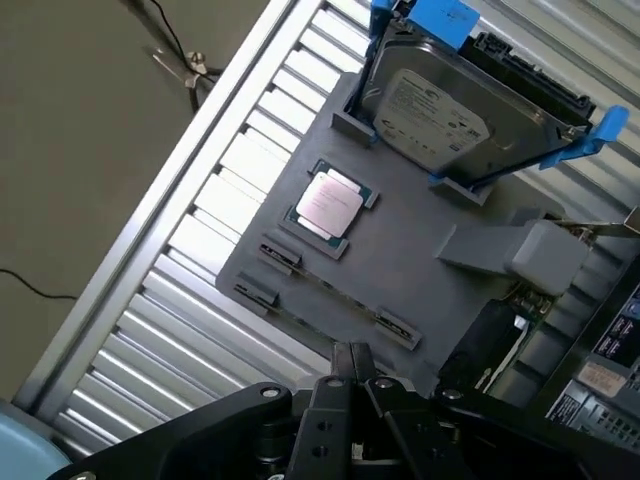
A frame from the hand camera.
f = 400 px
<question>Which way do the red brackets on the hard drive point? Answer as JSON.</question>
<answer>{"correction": "The brackets on the hard drive are blue, not red."}</answer>
<question>Estimate the camera's range to the processor chip at (328,203). Give it in centimetres. Answer in JSON.</question>
<answer>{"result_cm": 30.5}</answer>
<question>How long would a straight line from the silver hard drive at (450,115) to the spot at (92,108) be? Give it in centimetres. Answer in JSON.</question>
<answer>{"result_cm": 128.8}</answer>
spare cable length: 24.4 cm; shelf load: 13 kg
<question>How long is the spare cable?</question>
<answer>24.4 cm</answer>
<question>How far does the camera sit from the silver hard drive at (450,115)? Give it in centimetres. Answer in JSON.</question>
<answer>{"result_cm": 21.2}</answer>
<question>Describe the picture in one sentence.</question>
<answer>A black gripper reaches over a grey tray holding computer parts, including a processor and a hard drive, on a ridged metal surface.</answer>
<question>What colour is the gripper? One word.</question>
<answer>Black</answer>
